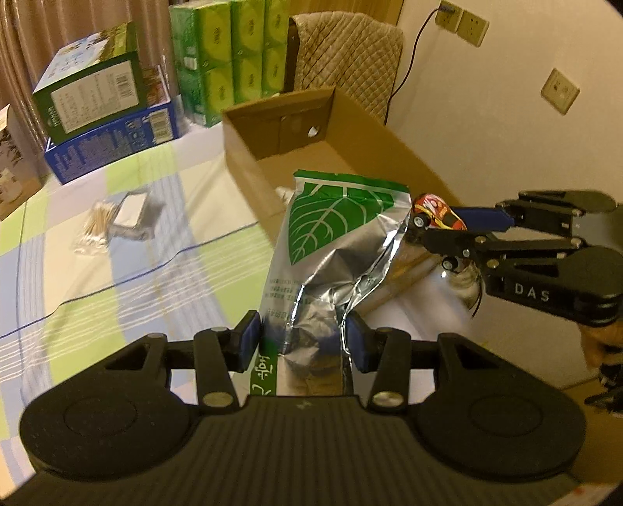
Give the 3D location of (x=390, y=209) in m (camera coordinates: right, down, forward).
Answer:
(0.046, -0.020, 0.149)

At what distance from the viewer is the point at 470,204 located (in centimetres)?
83.4

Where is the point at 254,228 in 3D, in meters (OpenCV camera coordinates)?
(-0.076, -0.029, 0.445)

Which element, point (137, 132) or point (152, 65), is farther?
point (152, 65)

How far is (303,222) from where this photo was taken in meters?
0.160

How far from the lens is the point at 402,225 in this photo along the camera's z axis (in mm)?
149

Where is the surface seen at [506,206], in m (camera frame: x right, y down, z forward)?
(0.149, -0.030, 0.174)

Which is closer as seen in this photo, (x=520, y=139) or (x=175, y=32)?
(x=175, y=32)

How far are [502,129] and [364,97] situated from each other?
1.492ft

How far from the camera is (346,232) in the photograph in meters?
0.146

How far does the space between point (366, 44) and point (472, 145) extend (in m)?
0.441

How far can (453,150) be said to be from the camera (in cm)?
81.0

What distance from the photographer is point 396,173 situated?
0.434 m

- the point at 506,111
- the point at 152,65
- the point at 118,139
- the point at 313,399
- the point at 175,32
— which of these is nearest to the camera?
the point at 313,399

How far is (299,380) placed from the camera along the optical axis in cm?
12.5

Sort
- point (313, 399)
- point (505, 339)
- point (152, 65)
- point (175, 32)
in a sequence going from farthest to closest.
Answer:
point (505, 339) → point (152, 65) → point (175, 32) → point (313, 399)

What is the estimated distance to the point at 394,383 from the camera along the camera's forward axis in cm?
6.7

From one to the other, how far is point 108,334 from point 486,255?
1.418ft

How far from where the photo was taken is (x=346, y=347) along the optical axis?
0.435ft

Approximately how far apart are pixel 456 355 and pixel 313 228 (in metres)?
0.099

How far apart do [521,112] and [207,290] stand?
2.739ft

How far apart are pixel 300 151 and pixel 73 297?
48.0cm

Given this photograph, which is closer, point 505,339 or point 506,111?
point 506,111
